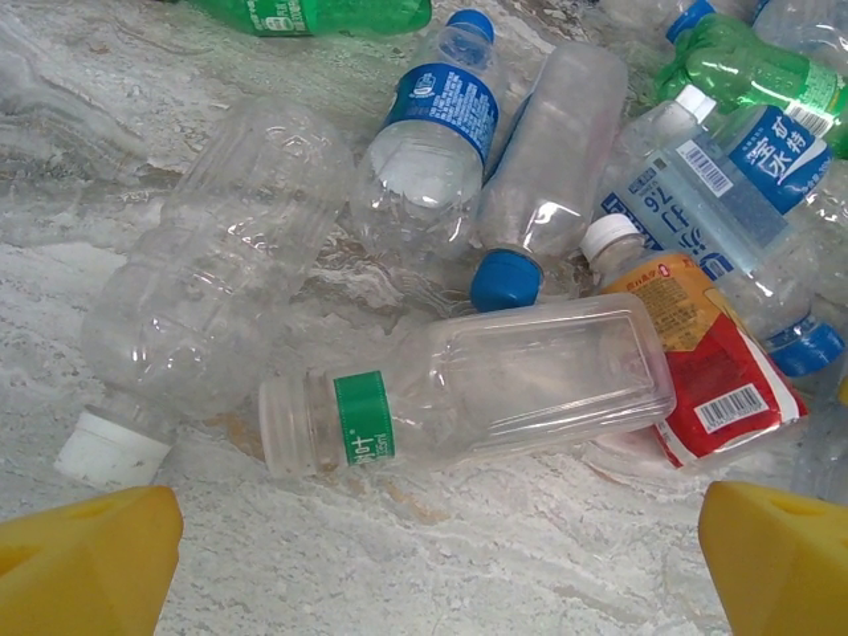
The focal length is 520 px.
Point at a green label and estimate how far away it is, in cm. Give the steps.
Location: (361, 394)
Opposite edges: (357, 375), (373, 460)
Size in pixels = sqrt((373 - 357)**2 + (460 - 375)**2) = 86 px
Real size ~ 3.3 cm
Depth = focal length * real size / size in pixels = 520 * 3.3 / 86 = 20.0 cm
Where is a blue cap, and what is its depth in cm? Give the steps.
Location: (508, 278)
Opposite edges: (472, 281), (541, 281)
Size in pixels = 541 - 472 = 69 px
Real size ~ 3.2 cm
Depth = focal length * real size / size in pixels = 520 * 3.2 / 69 = 24.1 cm
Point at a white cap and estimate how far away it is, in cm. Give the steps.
Location: (107, 456)
Opposite edges: (69, 439), (154, 476)
Size in pixels = sqrt((154 - 69)**2 + (476 - 439)**2) = 93 px
Real size ~ 3.0 cm
Depth = focal length * real size / size in pixels = 520 * 3.0 / 93 = 16.8 cm
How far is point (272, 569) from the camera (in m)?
0.207
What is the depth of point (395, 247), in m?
0.246
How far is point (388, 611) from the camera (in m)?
0.212
